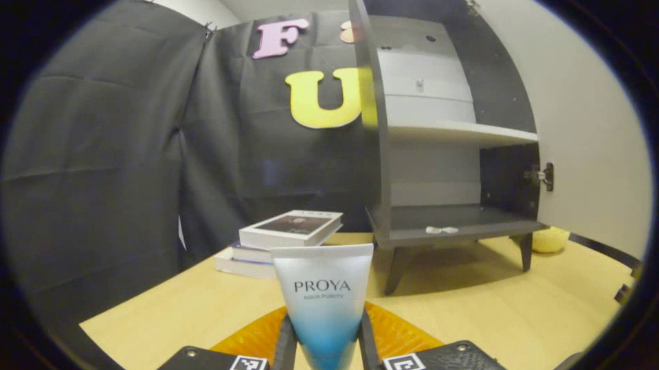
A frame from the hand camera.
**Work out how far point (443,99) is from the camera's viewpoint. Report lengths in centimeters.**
It's 61.1 centimeters away.

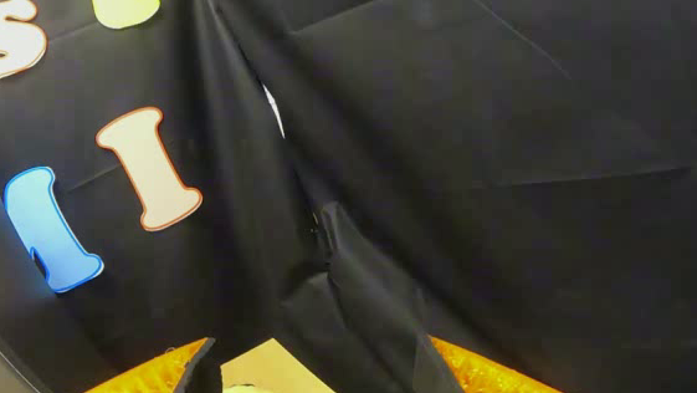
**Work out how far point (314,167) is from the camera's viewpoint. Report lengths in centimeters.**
It's 91.1 centimeters away.

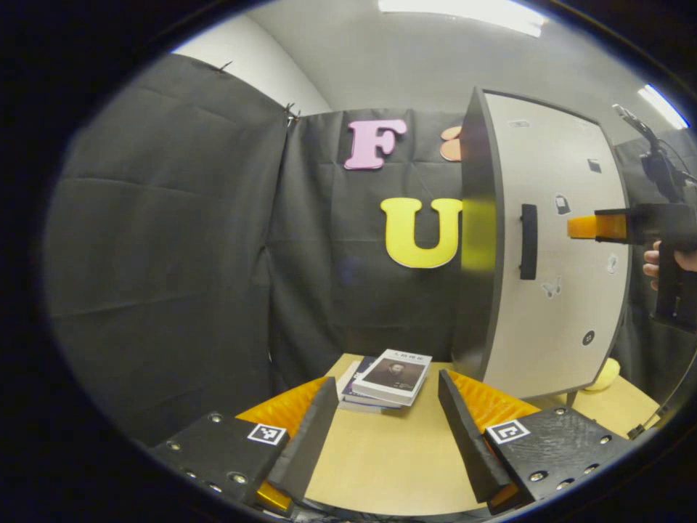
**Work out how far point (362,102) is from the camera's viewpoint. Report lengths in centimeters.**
It's 236.5 centimeters away.

